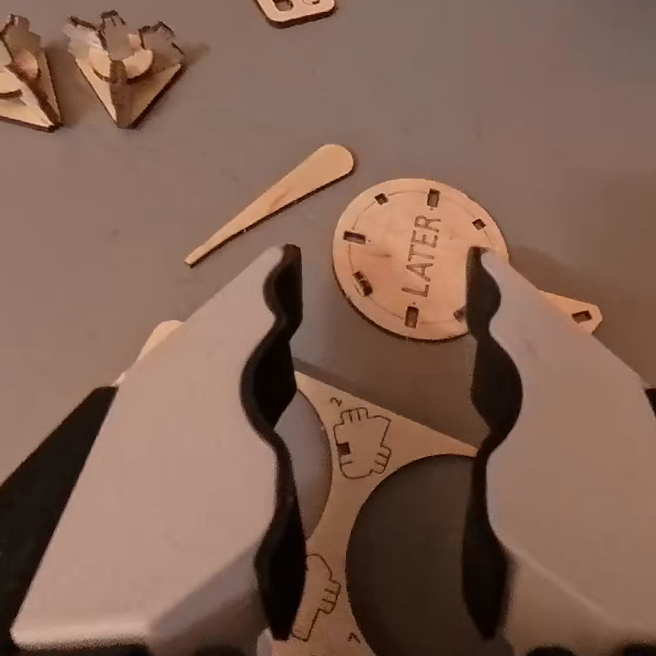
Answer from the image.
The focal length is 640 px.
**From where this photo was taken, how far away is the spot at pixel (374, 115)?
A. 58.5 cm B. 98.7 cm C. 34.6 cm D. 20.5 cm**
D. 20.5 cm

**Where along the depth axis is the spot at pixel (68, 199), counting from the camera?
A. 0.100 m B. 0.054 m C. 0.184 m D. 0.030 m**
C. 0.184 m

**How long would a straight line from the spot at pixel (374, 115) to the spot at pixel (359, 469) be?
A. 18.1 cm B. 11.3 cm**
B. 11.3 cm

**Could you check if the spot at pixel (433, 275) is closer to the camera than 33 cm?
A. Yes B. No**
A. Yes

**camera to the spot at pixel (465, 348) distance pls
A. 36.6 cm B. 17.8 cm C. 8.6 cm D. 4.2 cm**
B. 17.8 cm

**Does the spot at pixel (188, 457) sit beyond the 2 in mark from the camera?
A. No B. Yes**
B. Yes

